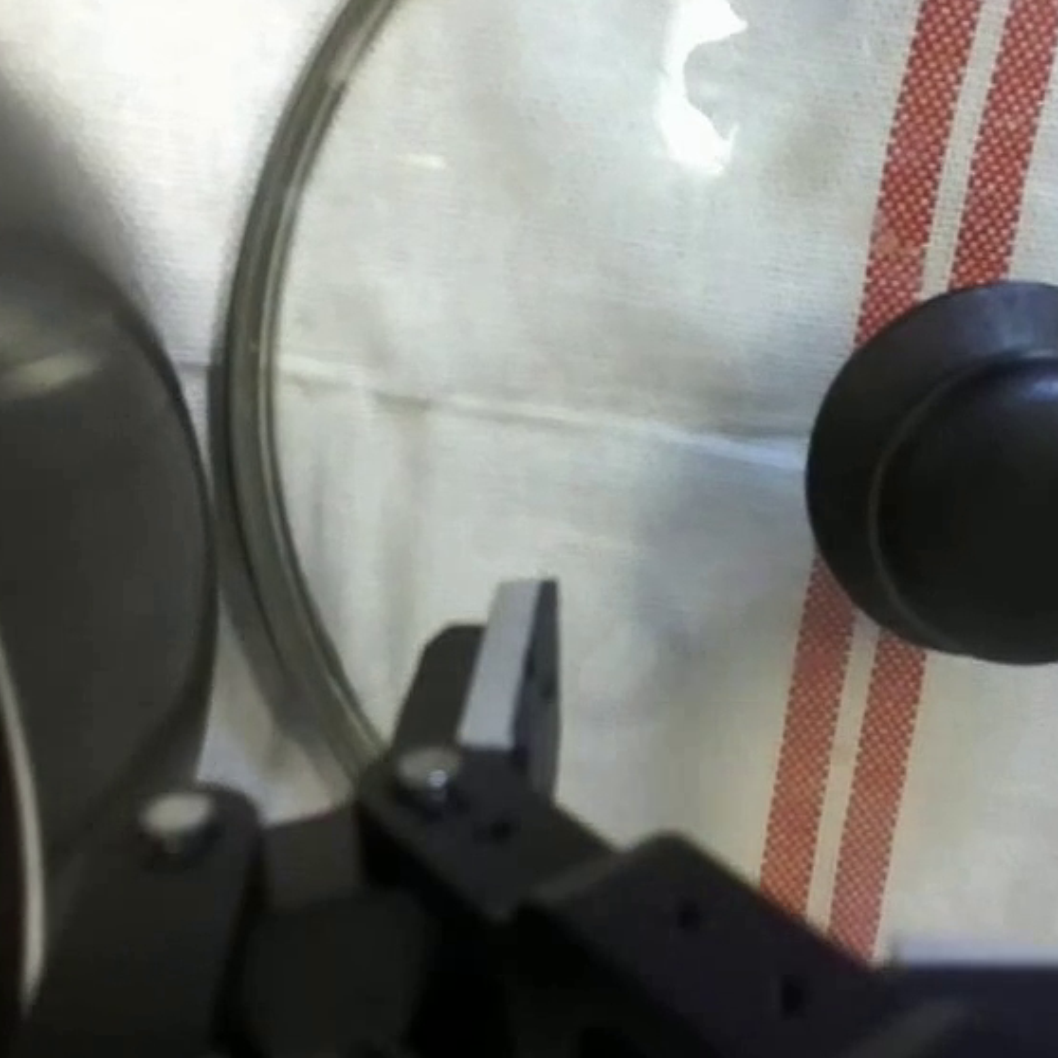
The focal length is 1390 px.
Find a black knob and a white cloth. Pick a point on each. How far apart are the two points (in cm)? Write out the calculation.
Black knob: at (1002, 490), depth ≈ 19.0 cm
White cloth: at (598, 173), depth ≈ 23.2 cm
Difference in the image plane ≈ 7.8 cm
Depth difference = 23.2 − 19.0 = 4.2 cm
Straight-line distance = √(difference in the image plane² + depth difference²) = √(7.8² + 4.2²) = 8.9 cm
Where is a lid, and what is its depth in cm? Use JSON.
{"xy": [994, 110], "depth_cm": 23.1}
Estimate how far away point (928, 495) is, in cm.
19.2
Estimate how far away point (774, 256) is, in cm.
23.6
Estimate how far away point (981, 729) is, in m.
0.26
